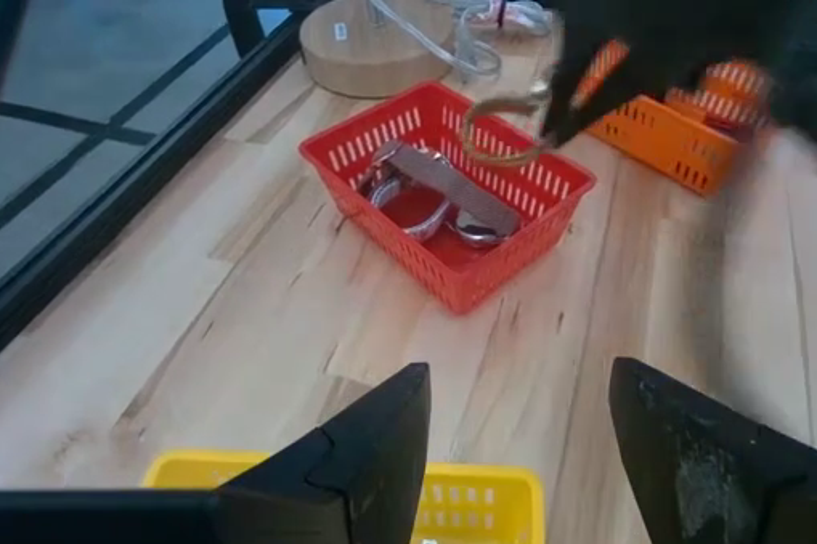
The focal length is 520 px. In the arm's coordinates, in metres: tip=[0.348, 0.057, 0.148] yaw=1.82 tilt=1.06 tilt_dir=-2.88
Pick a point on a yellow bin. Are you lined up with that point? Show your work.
Yellow bin: at (480, 506)
Where the gripper would land, going straight down: (513, 542)
Error right in the image ≈ -0.012 m
Error up in the image ≈ 0.018 m
Image right, in the arm's axes = (cos(yaw), sin(yaw)) = (cos(1.82), sin(1.82)) = (-0.247, 0.969)
Image up, in the arm's axes = (-sin(yaw), cos(yaw)) = (-0.969, -0.247)
Move = error right * image right + error up * image up = -0.012 * (-0.247, 0.969) + 0.018 * (-0.969, -0.247) = (-0.014, -0.016) m
Target = tip + move = (0.348, 0.057) + (-0.014, -0.016) = (0.334, 0.041) m
Distance to move = sqrt((-0.014)^2 + (-0.016)^2) = 0.021 m
Lined up (within 0.02 m)? 0.021 >= 0.02, so no
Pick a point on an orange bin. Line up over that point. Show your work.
Orange bin: at (662, 133)
Where the gripper would land, going straight down: (513, 542)
Error right in the image ≈ 0.115 m
Error up in the image ≈ 0.264 m
Image right, in the arm's axes = (cos(yaw), sin(yaw)) = (cos(1.82), sin(1.82)) = (-0.247, 0.969)
Image up, in the arm's axes = (-sin(yaw), cos(yaw)) = (-0.969, -0.247)
Move = error right * image right + error up * image up = 0.115 * (-0.247, 0.969) + 0.264 * (-0.969, -0.247) = (-0.284, 0.046) m
Target = tip + move = (0.348, 0.057) + (-0.284, 0.046) = (0.064, 0.103) m
Distance to move = sqrt((-0.284)^2 + 0.046^2) = 0.288 m
Lined up already (within 0.02 m)? 0.288 >= 0.02, so no
